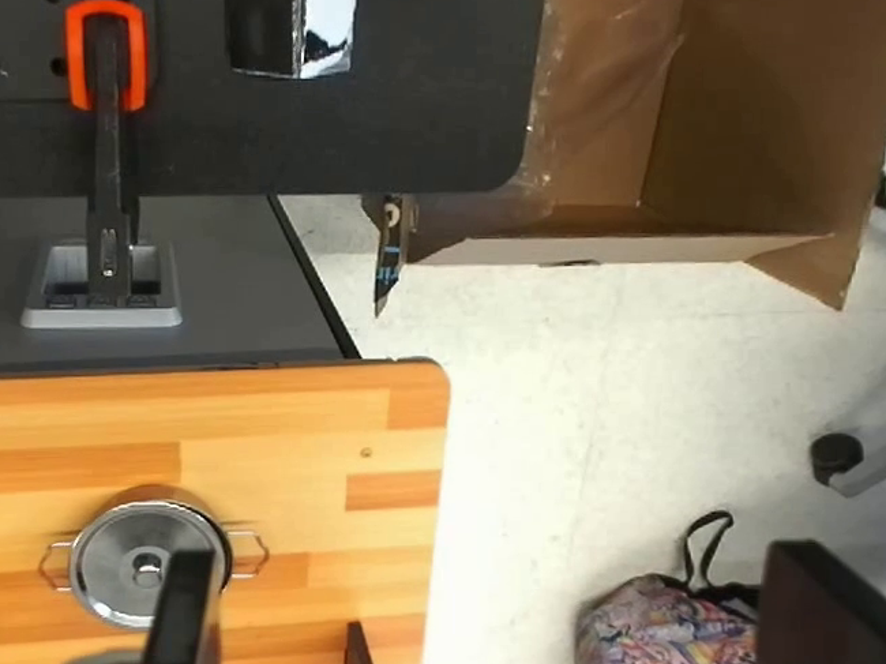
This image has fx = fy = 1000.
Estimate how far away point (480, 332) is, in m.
1.212
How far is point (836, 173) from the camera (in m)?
0.846
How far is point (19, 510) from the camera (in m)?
0.632
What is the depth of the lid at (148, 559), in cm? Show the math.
Real span ≈ 10.3 cm
Edges: (74, 597), (218, 524)
Apparent span = √((218 − 74)² + (597 − 524)²) = 161 px
Distance = focal length × real span ÷ apparent span = 1000 × 10.3 ÷ 161 = 64.0 cm
